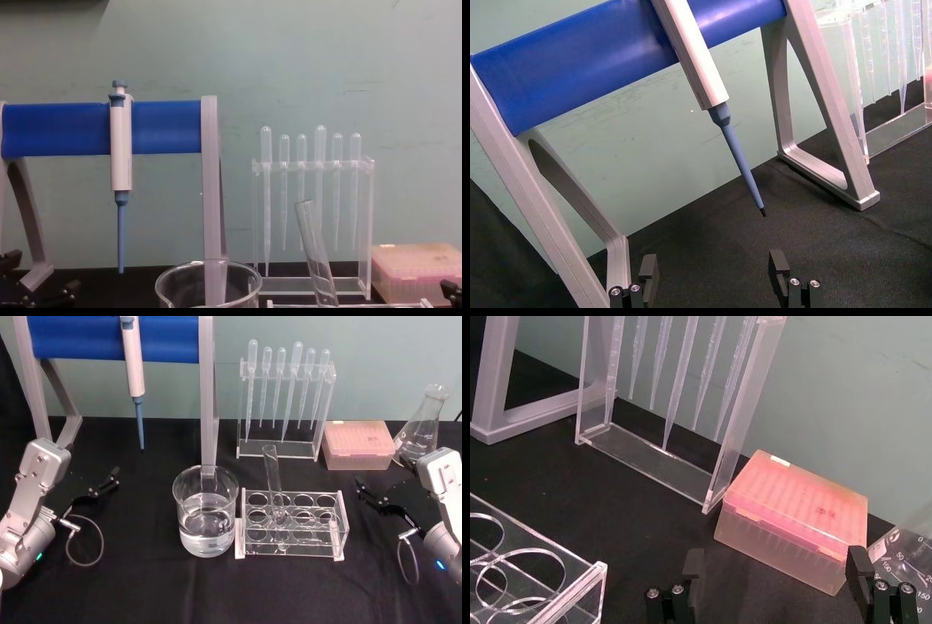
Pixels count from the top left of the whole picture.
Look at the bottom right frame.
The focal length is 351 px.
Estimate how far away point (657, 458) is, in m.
0.373
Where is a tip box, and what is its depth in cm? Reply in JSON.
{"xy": [790, 520], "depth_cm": 27.8}
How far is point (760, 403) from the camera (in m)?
0.729
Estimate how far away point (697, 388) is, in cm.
75.7
